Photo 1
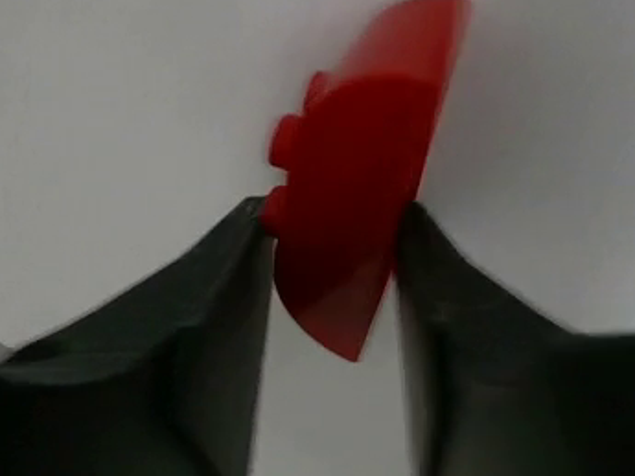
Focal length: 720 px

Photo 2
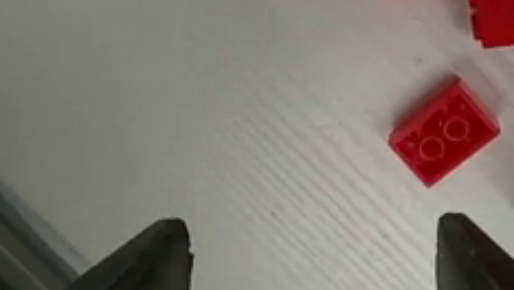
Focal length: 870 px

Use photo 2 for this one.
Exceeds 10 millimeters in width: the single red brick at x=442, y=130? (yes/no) yes
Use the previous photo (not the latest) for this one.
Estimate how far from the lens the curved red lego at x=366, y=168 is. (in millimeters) Close to 113 millimeters.
